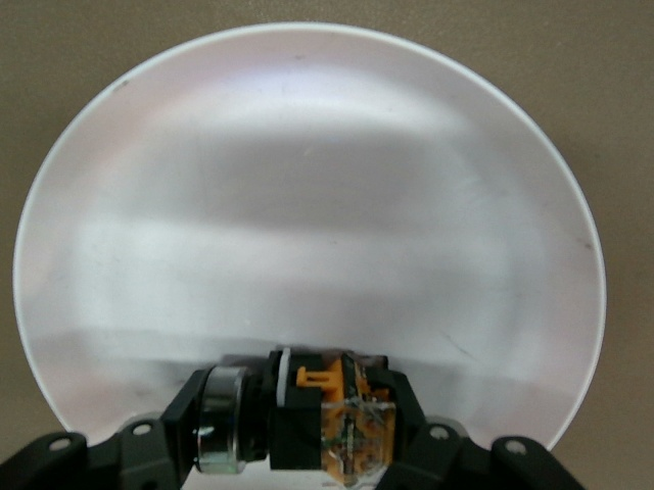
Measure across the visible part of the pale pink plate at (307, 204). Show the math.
Real size ≈ 16.8 cm
Edge pixels: (19, 231), (597, 237)
Size in pixels = √((597 - 19)² + (237 - 231)²) = 578 px
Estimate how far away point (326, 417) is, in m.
0.120
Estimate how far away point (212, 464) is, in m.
0.121
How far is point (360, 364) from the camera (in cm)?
13.8
